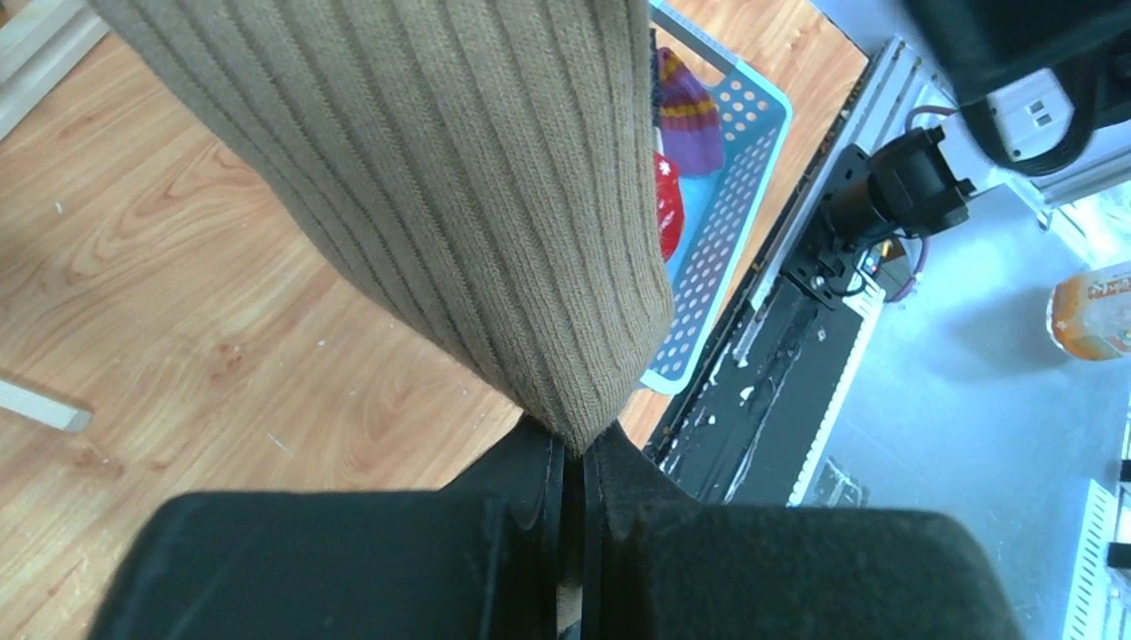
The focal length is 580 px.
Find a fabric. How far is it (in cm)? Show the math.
Pixel: (688, 110)
Edge pixels: (685, 64), (695, 175)
Apparent size = sqrt((695 - 685)**2 + (175 - 64)**2) = 111 px
Physical size ~ 9.5 cm
Depth = focal length * physical size / apparent size = 580 * 9.5 / 111 = 49.6 cm
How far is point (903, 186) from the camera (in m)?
0.49
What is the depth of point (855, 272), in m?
0.58
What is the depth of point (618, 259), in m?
0.10
